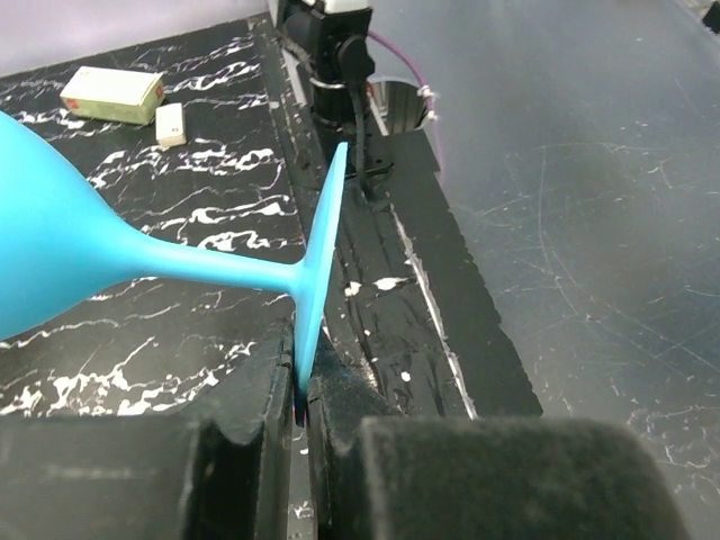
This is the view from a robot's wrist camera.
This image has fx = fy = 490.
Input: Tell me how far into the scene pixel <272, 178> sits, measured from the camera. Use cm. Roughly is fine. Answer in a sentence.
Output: The image puts pixel <272, 178> at a depth of 52 cm.
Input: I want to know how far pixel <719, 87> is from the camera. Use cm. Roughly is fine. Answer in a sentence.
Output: From the viewpoint of this photo, pixel <719, 87> is 59 cm away.
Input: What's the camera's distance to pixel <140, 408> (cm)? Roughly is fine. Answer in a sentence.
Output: The range from the camera to pixel <140, 408> is 39 cm.
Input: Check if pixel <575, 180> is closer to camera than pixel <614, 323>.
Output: nope
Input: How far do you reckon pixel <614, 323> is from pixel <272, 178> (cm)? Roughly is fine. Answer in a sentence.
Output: The estimated distance from pixel <272, 178> to pixel <614, 323> is 35 cm.
